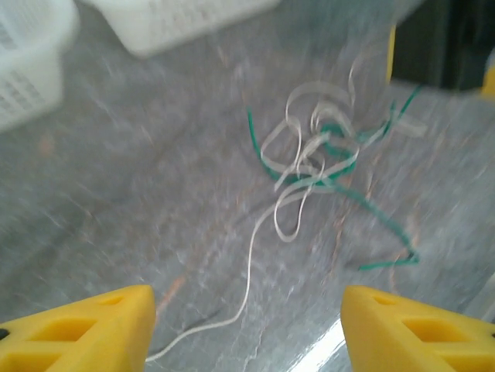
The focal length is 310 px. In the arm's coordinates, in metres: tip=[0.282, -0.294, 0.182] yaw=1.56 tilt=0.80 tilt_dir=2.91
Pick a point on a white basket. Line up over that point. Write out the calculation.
White basket: at (32, 22)
Spot straight below the gripper: (205, 294)
Offset right in the image: about -0.159 m
Offset up in the image: about 0.223 m
Image right, in the arm's axes = (cos(yaw), sin(yaw)) = (cos(1.56), sin(1.56)) = (0.011, 1.000)
Image up, in the arm's axes = (-sin(yaw), cos(yaw)) = (-1.000, 0.011)
Move = offset right * image right + offset up * image up = -0.159 * (0.011, 1.000) + 0.223 * (-1.000, 0.011) = (-0.225, -0.157) m
Goal = tip + move = (0.282, -0.294) + (-0.225, -0.157) = (0.057, -0.451) m
Length of the move = sqrt((-0.225)^2 + (-0.157)^2) = 0.274 m
Lined up before the move (within 0.02 m)? 0.274 >= 0.02, so no
